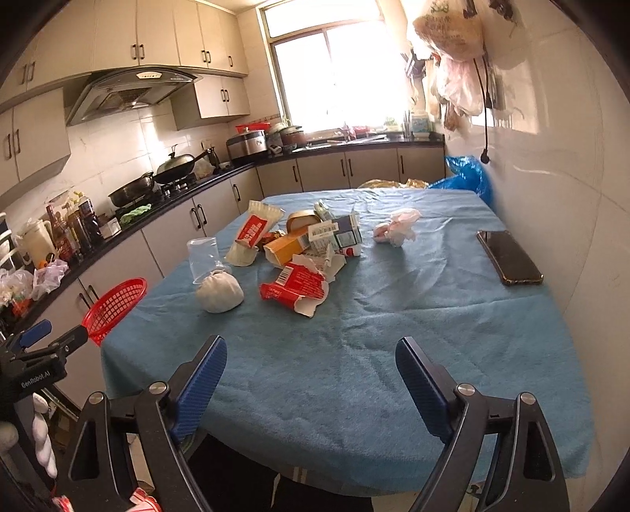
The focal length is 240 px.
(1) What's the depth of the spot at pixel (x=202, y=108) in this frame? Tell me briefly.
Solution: Maybe 1432 mm.
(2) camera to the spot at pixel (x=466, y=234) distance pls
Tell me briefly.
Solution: 390 mm.
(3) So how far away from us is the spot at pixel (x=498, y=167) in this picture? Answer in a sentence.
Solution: It's roughly 566 mm from the lens.
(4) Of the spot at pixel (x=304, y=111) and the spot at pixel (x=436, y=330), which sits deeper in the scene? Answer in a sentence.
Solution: The spot at pixel (x=304, y=111) is the more distant one.
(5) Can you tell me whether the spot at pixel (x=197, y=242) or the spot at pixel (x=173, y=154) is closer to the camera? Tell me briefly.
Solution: the spot at pixel (x=197, y=242)
